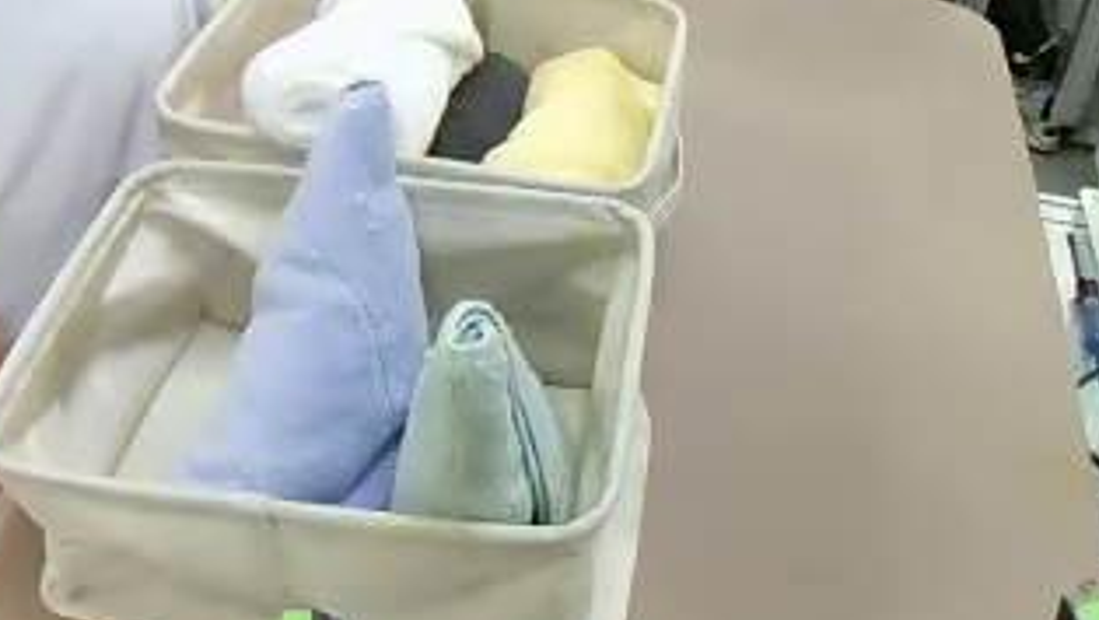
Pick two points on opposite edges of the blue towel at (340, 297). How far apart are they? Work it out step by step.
Actual size ≈ 8.0 cm
Opposite edges: (257, 278), (424, 317)
Size in pixels = √((424 − 257)² + (317 − 278)²) = 171 px
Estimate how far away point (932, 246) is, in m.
0.87
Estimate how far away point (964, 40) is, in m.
1.12
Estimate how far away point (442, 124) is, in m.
0.76
